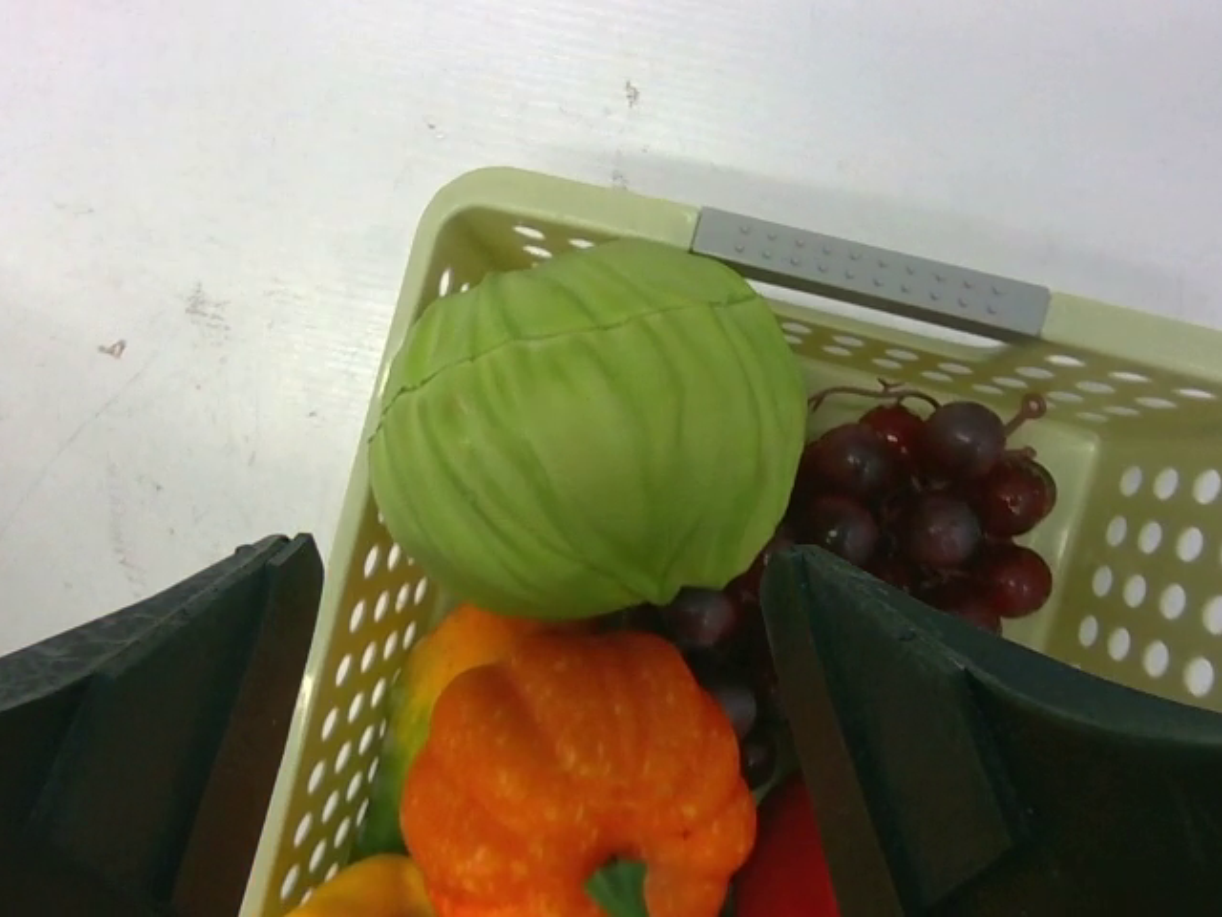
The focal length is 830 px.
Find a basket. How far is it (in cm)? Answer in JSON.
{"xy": [1188, 438], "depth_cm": 21.3}
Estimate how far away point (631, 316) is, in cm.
16.2
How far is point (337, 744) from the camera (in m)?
0.222
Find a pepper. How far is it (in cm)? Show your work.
Position in the image: (575, 772)
Endpoints: (407, 774), (741, 774)
Span in pixels = 741 − 407 = 334 px
Real span ≈ 7.6 cm
Distance from the camera = focal length × real span ÷ span in pixels = 830 × 7.6 ÷ 334 = 18.9 cm
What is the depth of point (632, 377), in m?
0.156
